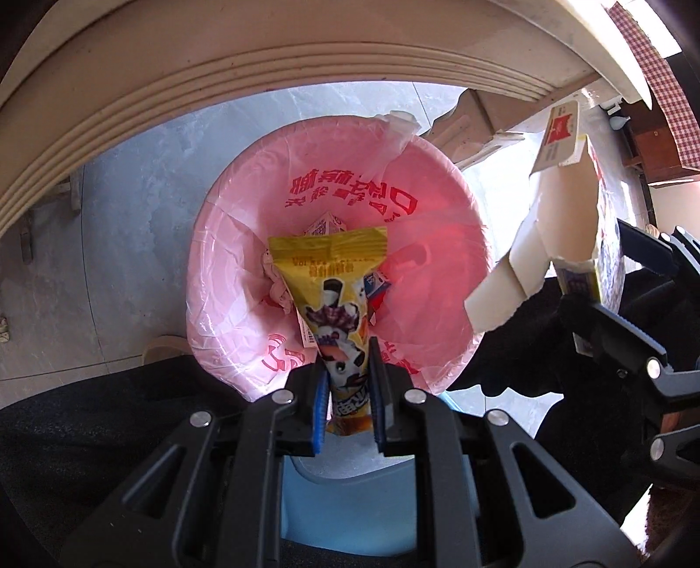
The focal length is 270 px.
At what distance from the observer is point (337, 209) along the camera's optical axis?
35.8 centimetres

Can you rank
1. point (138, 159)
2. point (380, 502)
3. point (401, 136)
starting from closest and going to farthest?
point (401, 136) < point (380, 502) < point (138, 159)

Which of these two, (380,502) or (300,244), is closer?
(300,244)

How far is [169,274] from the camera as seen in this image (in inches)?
15.67

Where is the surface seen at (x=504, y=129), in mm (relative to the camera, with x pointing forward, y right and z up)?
(208, 156, 153)

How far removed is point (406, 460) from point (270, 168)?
1.188ft

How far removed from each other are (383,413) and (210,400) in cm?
20.9

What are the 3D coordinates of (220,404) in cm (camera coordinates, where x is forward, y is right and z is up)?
(21.3, -12.3, -11.6)

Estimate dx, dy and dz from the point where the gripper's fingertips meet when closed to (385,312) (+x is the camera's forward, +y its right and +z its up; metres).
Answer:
(0.247, 0.049, -0.009)

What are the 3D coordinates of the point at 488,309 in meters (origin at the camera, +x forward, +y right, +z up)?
(0.074, 0.042, -0.009)

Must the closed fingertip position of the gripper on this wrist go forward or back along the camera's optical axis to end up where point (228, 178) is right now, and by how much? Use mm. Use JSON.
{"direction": "forward", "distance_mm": 39}

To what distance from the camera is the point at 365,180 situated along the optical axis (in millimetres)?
282

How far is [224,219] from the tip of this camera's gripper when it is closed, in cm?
14.1

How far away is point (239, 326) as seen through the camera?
220mm

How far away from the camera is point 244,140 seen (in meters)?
0.43

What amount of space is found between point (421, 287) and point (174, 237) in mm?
415

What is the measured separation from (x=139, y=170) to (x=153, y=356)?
353mm

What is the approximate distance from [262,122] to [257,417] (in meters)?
0.52

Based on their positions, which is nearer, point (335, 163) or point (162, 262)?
point (335, 163)

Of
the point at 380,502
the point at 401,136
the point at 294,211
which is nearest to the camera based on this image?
the point at 401,136

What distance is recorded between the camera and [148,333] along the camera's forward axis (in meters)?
0.39

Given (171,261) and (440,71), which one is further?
(171,261)

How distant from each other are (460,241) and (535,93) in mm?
164

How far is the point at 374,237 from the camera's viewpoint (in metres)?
0.10

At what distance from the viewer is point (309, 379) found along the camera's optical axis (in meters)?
0.09

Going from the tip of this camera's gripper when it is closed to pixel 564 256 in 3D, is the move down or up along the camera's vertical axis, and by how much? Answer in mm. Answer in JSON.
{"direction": "up", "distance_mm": 43}

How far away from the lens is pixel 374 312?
384 mm
